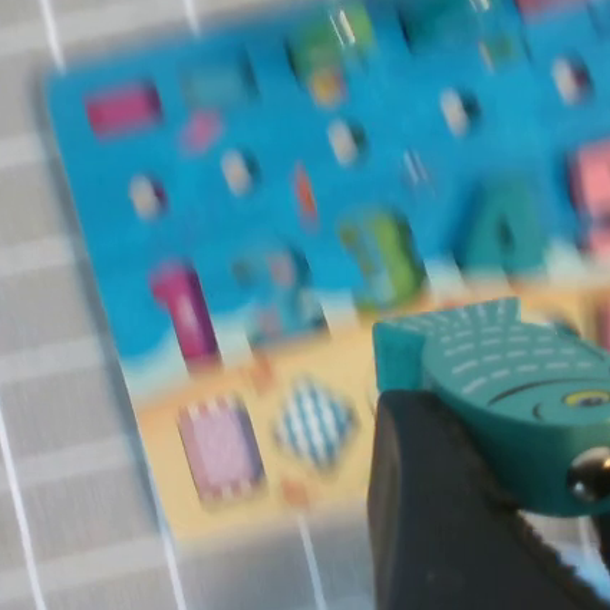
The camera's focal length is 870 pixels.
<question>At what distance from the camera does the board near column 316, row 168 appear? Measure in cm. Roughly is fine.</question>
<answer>About 30 centimetres</answer>
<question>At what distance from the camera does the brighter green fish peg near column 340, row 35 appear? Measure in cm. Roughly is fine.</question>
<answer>About 30 centimetres</answer>
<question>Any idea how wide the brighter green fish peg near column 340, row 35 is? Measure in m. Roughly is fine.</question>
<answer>About 0.02 metres</answer>
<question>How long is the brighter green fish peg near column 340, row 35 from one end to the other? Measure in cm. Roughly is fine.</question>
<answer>About 3 centimetres</answer>
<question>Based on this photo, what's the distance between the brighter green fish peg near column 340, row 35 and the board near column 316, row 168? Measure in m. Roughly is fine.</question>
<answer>About 0.05 metres</answer>
